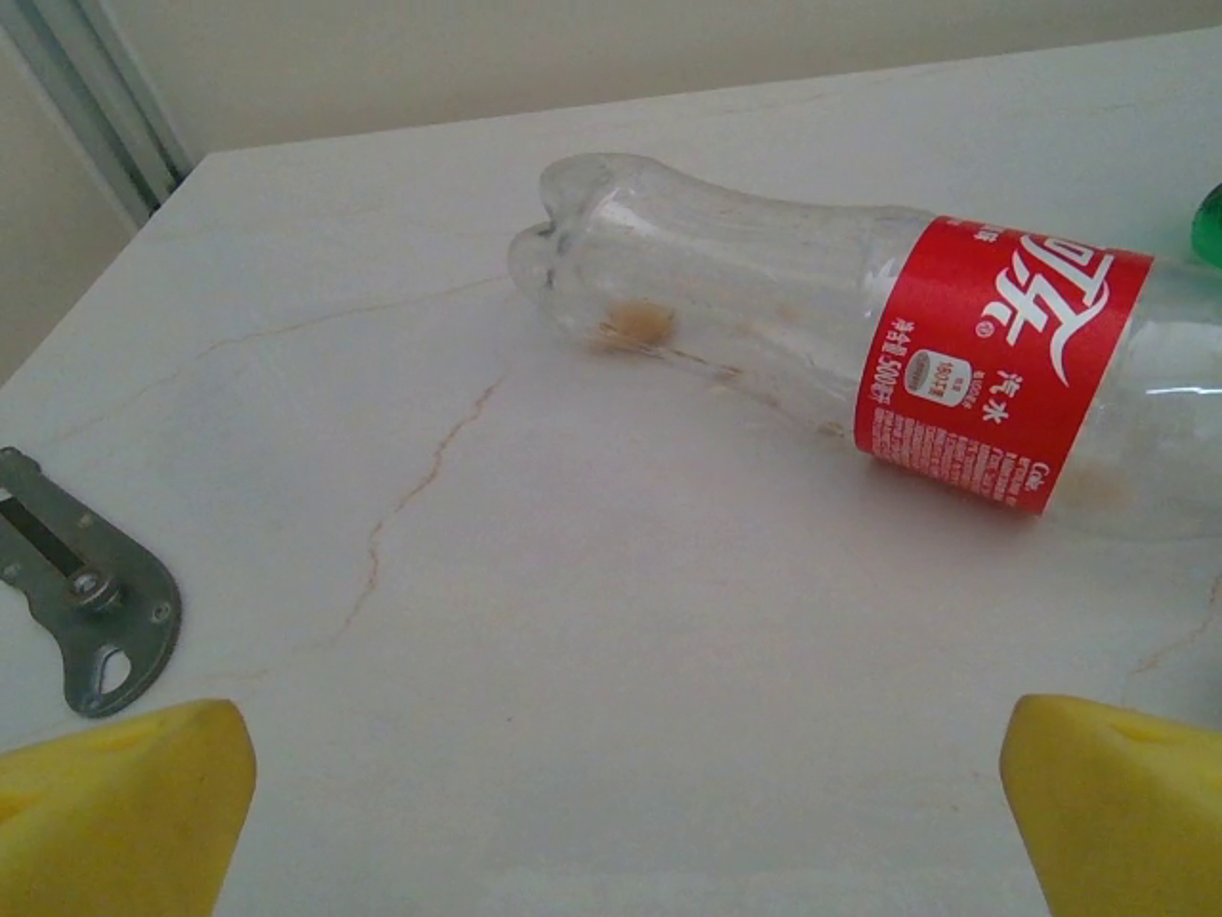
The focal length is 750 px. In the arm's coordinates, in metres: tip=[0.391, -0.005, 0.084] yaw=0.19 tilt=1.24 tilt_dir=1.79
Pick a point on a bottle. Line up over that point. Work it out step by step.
Bottle: at (1028, 371)
Spot straight below the gripper: (666, 896)
Error right in the image ≈ 0.082 m
Error up in the image ≈ 0.078 m
Image right, in the arm's axes = (cos(yaw), sin(yaw)) = (cos(0.19), sin(0.19)) = (0.982, 0.189)
Image up, in the arm's axes = (-sin(yaw), cos(yaw)) = (-0.189, 0.982)
Move = error right × image right + error up × image up = 0.082 × (0.982, 0.189) + 0.078 × (-0.189, 0.982) = (0.066, 0.092) m
New position = tip + move = (0.391, -0.005) + (0.066, 0.092) = (0.457, 0.087) m
Distance to move = √(0.066² + 0.092²) = 0.113 m
Lined up before moving (within 0.02 m)? 0.113 ≥ 0.02, so no
